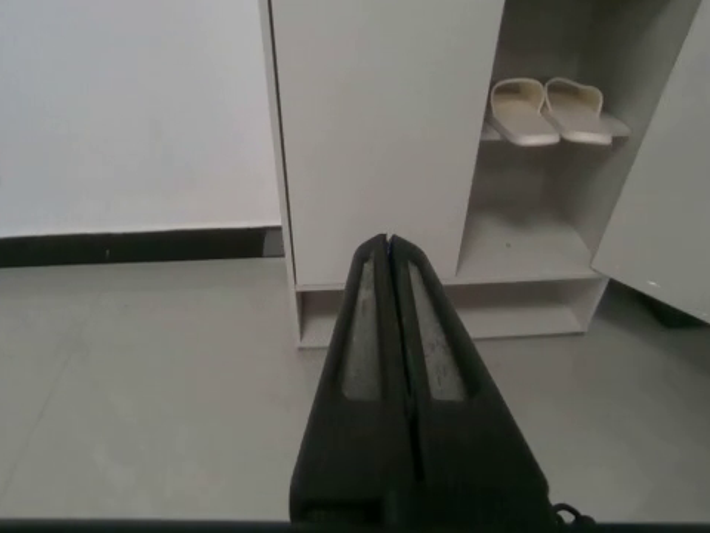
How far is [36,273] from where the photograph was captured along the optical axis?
0.874 metres

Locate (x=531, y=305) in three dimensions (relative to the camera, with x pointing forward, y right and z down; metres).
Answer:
(0.804, 0.289, 0.064)

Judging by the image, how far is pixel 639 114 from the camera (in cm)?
58.5

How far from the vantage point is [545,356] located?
2.465ft

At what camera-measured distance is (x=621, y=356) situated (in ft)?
2.479

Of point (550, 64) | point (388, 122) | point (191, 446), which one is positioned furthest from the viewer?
point (550, 64)

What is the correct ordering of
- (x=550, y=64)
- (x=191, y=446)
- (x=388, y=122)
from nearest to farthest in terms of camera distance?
(x=388, y=122) < (x=191, y=446) < (x=550, y=64)

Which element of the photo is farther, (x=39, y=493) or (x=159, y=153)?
(x=159, y=153)

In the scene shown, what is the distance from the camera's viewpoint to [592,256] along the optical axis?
71.4cm

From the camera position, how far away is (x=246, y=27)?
67.4cm

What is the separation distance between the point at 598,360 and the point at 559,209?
0.814ft

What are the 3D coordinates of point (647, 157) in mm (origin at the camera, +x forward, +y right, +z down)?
(576, 341, -127)

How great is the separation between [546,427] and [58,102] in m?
0.833

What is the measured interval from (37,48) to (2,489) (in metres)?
0.573

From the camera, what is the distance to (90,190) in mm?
804

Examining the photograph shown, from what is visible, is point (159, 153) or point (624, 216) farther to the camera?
point (159, 153)

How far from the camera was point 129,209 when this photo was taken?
0.831m

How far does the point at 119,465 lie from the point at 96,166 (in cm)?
46.4

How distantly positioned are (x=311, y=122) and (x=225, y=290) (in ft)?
1.410

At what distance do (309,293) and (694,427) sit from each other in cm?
58.6

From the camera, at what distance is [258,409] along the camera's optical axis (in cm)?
66.2

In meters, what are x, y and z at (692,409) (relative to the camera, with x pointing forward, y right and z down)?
(0.684, 0.472, 0.200)

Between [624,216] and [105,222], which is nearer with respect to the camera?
[624,216]
